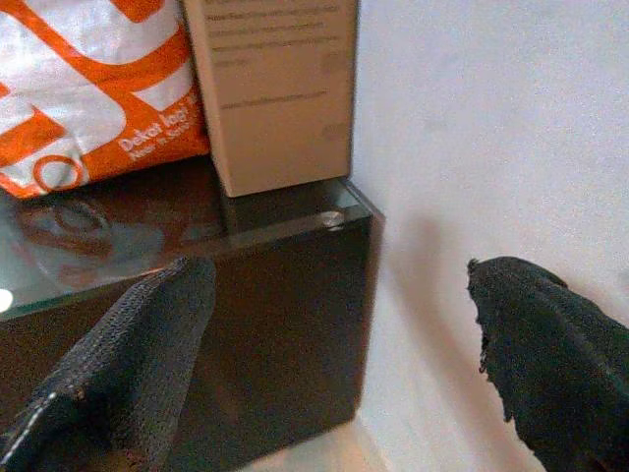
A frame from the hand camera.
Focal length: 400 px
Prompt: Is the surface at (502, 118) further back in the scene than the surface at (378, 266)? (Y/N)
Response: N.

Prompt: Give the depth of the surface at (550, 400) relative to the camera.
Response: Roughly 7.2 cm.

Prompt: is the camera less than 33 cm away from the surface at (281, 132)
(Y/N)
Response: N.

